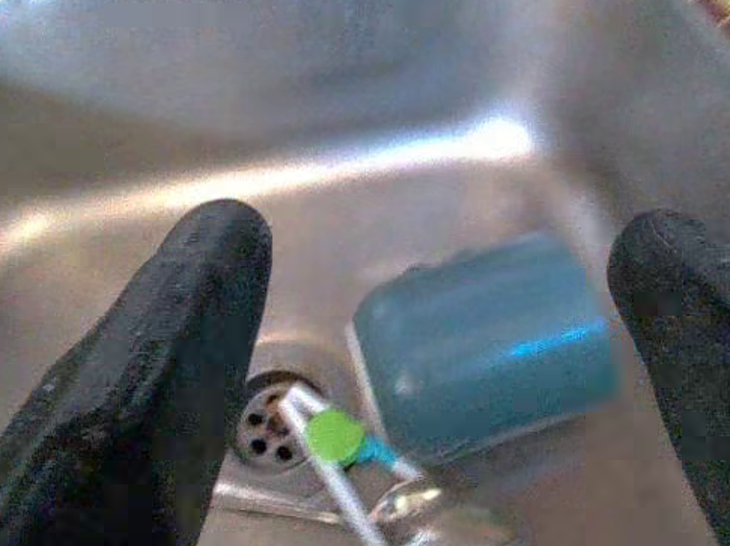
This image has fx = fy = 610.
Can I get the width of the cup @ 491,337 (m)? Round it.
0.09m

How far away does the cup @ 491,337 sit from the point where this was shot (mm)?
217mm

